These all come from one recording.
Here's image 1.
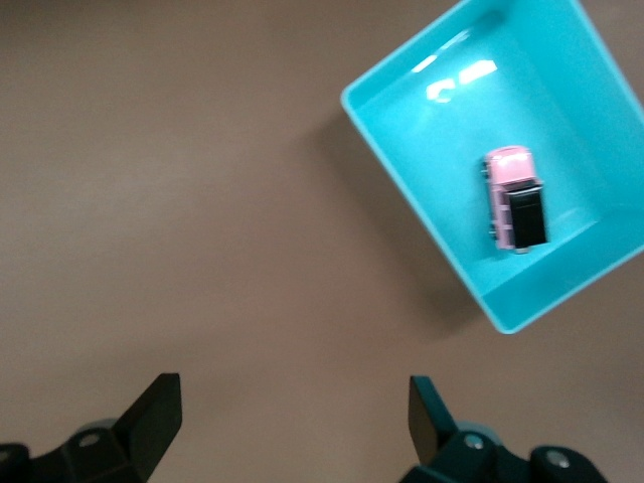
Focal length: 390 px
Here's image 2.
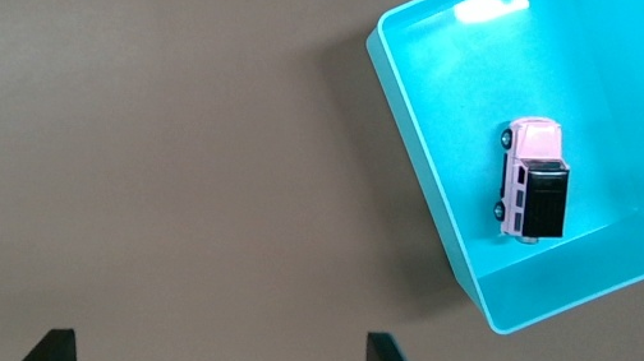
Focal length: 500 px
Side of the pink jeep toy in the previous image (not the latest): right.
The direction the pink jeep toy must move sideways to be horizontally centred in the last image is left.
